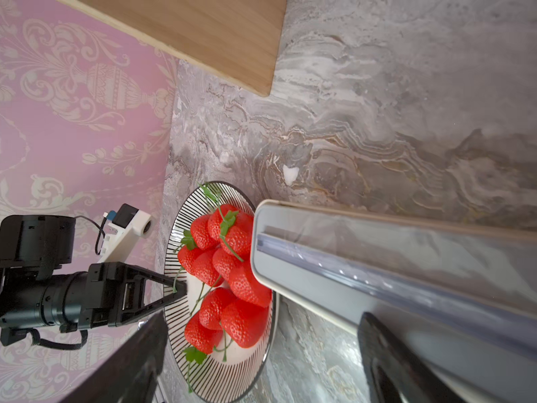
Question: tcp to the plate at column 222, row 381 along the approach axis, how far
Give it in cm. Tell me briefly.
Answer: About 5.8 cm.

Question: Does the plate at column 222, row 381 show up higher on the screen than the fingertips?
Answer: No.

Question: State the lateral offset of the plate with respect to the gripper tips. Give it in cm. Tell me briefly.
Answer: Looks like 3.7 cm to the left.

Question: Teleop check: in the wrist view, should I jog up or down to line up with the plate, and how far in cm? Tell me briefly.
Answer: Should be 15.6 cm down.

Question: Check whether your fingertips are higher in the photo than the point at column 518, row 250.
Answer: No.

